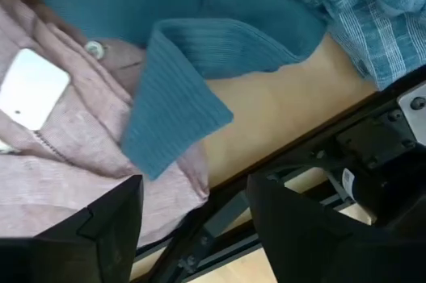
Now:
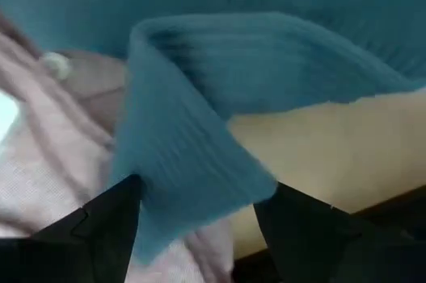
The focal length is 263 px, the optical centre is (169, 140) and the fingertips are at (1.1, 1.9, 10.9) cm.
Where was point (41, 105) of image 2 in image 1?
[85, 75]
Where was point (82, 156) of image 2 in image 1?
[110, 109]
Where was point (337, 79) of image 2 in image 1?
[263, 54]
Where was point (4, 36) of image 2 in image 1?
[62, 31]
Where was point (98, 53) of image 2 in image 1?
[122, 42]
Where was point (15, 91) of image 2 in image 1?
[68, 66]
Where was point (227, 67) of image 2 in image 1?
[204, 48]
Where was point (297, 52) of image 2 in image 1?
[238, 39]
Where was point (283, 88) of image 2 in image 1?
[234, 61]
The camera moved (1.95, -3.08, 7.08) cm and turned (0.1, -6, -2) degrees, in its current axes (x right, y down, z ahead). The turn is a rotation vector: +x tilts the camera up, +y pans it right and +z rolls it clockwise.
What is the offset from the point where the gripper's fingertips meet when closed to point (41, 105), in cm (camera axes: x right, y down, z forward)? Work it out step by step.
In image 1: (85, 75)
Lens distortion: small
Without the rotation = (85, 75) rotated by (-0.1, 6, 2) degrees = (117, 75)
Parallax in x = 117 - 41 = 76 px
Pixels from centre = 117 - 169 = -52 px
Depth = (focal length * move right - pixels from centre * move ahead) / parallax = (263 * 1.95 - (-52) * 7.08) / 76 = (512.85 - (-368.16)) / 76 = 881.01 / 76 = 11.6 cm
Right of the camera = (x - centre x) * depth / focal length = (41 - 169) * 11.6 / 263 = -5.6 cm
Down from the camera = (y - centre y) * depth / focal length = (105 - 140) * 11.6 / 263 = -1.5 cm
From the fingertips = (right, down, depth) - fingertips = (-5.6, -1.5, 11.6) - (1.1, 1.9, 10.9) = (-6.7, -3.4, 0.7) cm
Between the fingers? no
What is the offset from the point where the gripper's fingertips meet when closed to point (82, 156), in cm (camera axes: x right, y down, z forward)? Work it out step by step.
In image 1: (110, 109)
Lens distortion: small
Without the rotation = (110, 109) rotated by (-0.1, 6, 2) degrees = (139, 108)
Parallax in x = 139 - 82 = 57 px
Pixels from centre = 139 - 169 = -30 px
Depth = (focal length * move right - pixels from centre * move ahead) / parallax = (263 * 1.95 - (-30) * 7.08) / 57 = (512.85 - (-212.4)) / 57 = 725.25 / 57 = 12.7 cm
Right of the camera = (x - centre x) * depth / focal length = (82 - 169) * 12.7 / 263 = -4.2 cm
Down from the camera = (y - centre y) * depth / focal length = (156 - 140) * 12.7 / 263 = 0.8 cm
From the fingertips = (right, down, depth) - fingertips = (-4.2, 0.8, 12.7) - (1.1, 1.9, 10.9) = (-5.3, -1.1, 1.8) cm
Between the fingers? no
